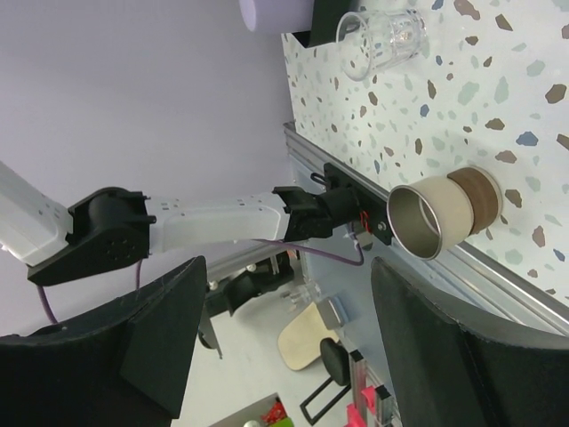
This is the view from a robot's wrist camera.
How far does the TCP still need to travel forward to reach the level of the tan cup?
11.8 cm

